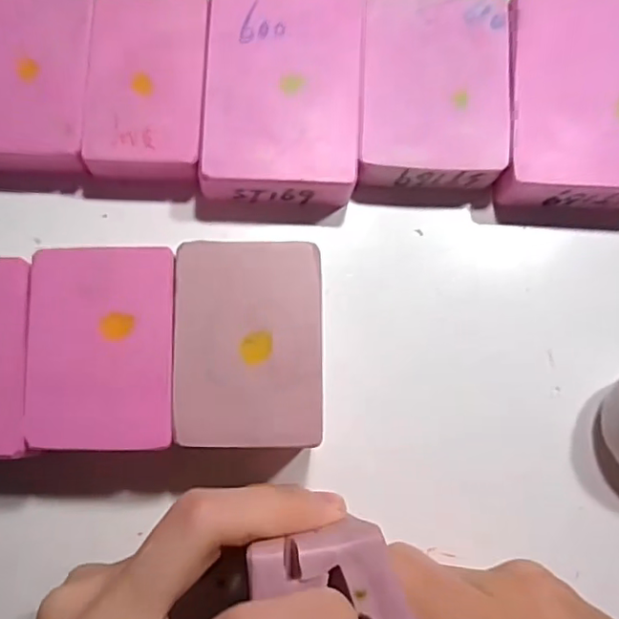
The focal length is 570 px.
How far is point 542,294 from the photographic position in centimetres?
23.3

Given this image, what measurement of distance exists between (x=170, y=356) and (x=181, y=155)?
7.9 cm

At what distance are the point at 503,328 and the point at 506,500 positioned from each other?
0.210 ft

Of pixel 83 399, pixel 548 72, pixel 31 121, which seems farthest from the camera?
pixel 548 72

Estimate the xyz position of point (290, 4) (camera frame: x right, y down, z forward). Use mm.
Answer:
(-9, -114, 227)

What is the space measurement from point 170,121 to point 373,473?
0.498 ft

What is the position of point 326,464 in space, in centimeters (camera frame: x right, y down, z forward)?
(0.5, 5.9, 21.2)

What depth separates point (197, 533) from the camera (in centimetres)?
13.3

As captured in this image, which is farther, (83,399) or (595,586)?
(595,586)

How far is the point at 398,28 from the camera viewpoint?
228 mm

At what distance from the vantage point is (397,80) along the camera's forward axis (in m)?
0.22

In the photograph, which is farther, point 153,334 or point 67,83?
point 67,83

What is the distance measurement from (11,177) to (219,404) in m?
0.13

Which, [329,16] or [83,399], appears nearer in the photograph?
[83,399]

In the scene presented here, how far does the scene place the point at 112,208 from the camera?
0.743ft

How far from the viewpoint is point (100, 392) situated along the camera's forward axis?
0.588ft

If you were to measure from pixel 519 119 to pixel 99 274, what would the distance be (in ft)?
0.53

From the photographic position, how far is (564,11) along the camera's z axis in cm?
23.6

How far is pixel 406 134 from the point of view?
0.22 m

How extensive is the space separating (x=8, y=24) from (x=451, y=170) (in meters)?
0.18

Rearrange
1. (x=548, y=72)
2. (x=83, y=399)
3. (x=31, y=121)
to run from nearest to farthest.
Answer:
1. (x=83, y=399)
2. (x=31, y=121)
3. (x=548, y=72)

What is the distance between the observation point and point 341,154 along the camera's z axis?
8.58 inches

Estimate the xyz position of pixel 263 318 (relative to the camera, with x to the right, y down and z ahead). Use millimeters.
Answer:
(-16, 4, 186)
